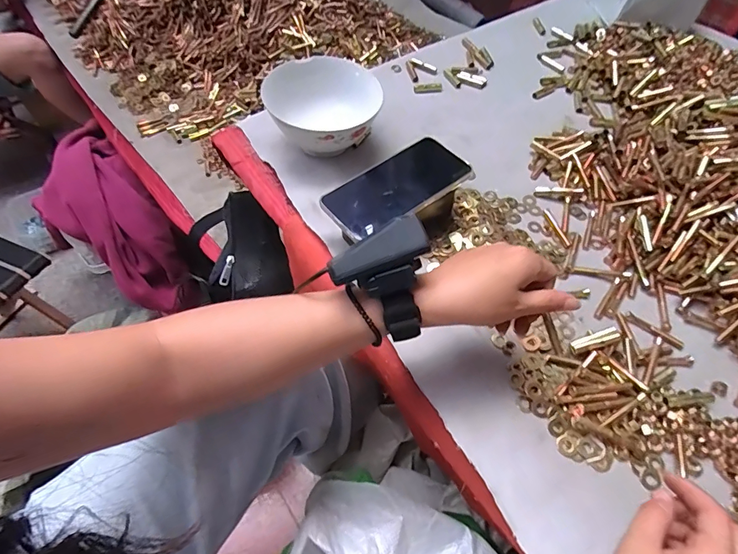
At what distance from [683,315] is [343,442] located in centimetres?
41.2

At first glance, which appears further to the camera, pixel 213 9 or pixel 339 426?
pixel 213 9

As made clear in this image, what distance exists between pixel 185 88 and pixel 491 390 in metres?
0.975

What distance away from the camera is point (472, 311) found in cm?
31.0

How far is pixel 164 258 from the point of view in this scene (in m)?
0.961

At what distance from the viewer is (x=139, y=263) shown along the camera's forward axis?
95.9 cm

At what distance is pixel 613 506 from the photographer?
344mm

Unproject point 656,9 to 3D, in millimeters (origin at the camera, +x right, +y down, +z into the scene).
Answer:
(501, -468, 753)

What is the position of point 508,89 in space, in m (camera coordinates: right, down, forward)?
(0.216, -0.289, 0.665)

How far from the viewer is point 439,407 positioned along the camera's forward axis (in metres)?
0.378

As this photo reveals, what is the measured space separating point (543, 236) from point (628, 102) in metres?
0.306

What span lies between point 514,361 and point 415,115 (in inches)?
15.38

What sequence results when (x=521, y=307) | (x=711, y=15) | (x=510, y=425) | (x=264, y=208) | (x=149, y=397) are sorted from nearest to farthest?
(x=149, y=397), (x=521, y=307), (x=510, y=425), (x=264, y=208), (x=711, y=15)

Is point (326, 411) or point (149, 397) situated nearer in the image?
point (149, 397)

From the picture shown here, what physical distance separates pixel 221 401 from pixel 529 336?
29.2 centimetres

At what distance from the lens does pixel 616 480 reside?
0.356 m

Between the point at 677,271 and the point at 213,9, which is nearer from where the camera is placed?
the point at 677,271

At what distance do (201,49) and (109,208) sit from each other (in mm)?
428

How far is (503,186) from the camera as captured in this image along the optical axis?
1.809 feet

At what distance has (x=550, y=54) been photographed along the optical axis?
0.730 m

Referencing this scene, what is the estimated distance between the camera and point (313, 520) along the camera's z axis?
1.438ft

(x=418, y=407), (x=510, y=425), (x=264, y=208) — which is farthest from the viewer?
(x=264, y=208)

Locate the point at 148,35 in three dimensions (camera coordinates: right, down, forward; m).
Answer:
(-0.535, -0.586, 1.044)
